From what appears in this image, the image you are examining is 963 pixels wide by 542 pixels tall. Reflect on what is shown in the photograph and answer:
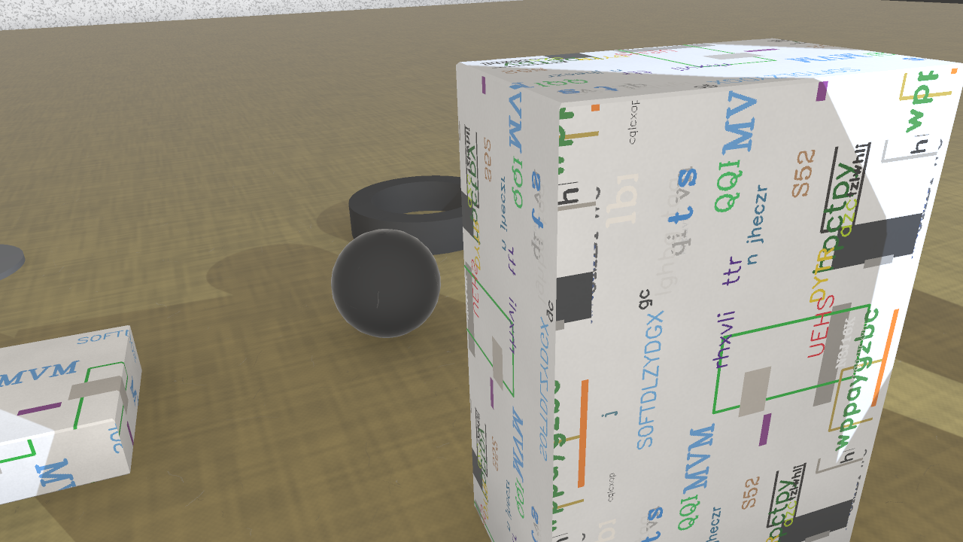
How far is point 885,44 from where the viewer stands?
1.392 m

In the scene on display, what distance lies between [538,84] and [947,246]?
42.7cm

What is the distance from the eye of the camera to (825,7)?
2.288 m

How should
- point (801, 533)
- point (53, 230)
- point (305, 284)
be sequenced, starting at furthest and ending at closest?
point (53, 230), point (305, 284), point (801, 533)

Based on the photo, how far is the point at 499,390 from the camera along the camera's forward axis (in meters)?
0.201

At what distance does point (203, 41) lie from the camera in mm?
1832

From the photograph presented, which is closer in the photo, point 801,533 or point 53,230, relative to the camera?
point 801,533

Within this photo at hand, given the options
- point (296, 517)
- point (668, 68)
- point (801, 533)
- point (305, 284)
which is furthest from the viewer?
point (305, 284)

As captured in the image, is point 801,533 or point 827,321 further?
point 801,533

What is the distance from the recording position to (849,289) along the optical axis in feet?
0.590

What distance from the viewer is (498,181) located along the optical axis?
0.174m

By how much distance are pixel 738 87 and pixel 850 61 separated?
4.7cm

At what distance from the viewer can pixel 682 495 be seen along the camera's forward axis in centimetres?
18.9

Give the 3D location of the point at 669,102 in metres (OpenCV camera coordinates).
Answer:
(0.038, -0.034, 0.141)

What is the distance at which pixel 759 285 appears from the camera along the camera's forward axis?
16.9 centimetres

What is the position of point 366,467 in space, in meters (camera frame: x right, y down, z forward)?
(-0.046, 0.078, 0.277)

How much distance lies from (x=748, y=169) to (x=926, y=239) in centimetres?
40.0

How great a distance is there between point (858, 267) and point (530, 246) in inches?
3.41

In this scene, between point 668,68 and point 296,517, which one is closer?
point 668,68

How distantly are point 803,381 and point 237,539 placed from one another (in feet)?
0.629

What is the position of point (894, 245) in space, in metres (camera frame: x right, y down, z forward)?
(0.106, -0.006, 0.179)

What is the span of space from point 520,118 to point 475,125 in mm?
32

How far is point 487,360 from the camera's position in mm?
208
